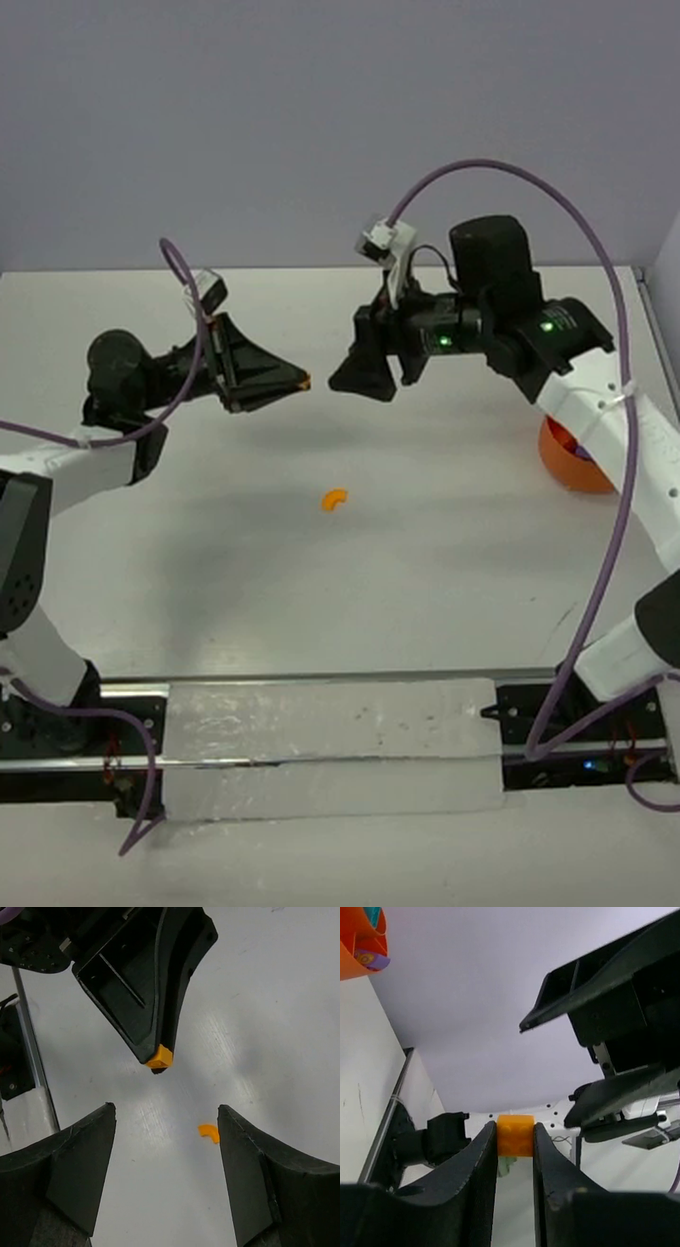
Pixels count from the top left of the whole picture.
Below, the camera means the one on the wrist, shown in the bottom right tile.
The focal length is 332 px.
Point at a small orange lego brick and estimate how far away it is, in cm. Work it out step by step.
Location: (515, 1134)
Edges: (515, 1114), (515, 1157)
Size in pixels = 1157 - 1114 = 43 px
Physical size ≈ 1.8 cm
Distance = focal length × physical size / size in pixels = 332 × 1.8 / 43 = 13.9 cm
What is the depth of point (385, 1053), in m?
0.653
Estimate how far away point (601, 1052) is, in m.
0.246
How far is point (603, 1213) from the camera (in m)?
0.032
